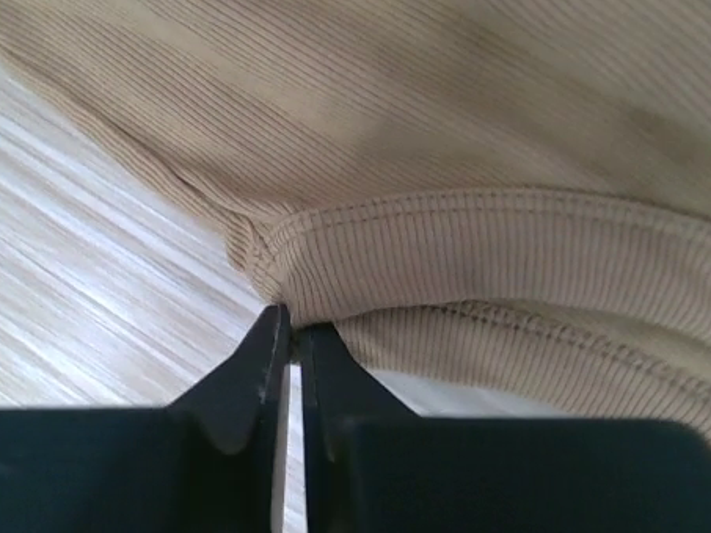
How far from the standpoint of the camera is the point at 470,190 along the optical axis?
13.4 centimetres

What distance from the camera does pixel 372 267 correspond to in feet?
0.457

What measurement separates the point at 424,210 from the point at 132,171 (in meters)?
0.076

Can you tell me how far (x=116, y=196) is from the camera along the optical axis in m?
0.160

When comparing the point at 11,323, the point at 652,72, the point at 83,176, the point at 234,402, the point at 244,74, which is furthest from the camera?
the point at 11,323

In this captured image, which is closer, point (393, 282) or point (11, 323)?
point (393, 282)

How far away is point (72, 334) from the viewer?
0.185 metres

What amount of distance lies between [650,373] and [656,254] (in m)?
0.032

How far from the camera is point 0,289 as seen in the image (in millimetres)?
186

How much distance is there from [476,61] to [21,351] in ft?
0.548

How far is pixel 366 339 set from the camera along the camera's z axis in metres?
0.153

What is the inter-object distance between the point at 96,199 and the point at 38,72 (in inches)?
1.40

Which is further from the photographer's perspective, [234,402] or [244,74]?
[244,74]

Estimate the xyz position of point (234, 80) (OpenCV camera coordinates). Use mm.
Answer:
(-28, -43, 139)

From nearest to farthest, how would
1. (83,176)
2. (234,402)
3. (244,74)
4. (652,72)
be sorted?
1. (234,402)
2. (652,72)
3. (244,74)
4. (83,176)

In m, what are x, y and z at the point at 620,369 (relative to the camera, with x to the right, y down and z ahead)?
(0.061, 0.024, 0.147)

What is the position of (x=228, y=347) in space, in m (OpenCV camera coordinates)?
(-0.036, 0.023, 0.171)

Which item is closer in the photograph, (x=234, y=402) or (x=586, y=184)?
(x=234, y=402)

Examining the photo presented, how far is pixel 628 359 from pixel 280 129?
0.315ft

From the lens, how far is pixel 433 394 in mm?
163

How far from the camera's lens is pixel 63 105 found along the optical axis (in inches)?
5.99

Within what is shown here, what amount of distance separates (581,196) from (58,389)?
169 millimetres

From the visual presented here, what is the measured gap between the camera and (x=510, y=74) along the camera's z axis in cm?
12.4
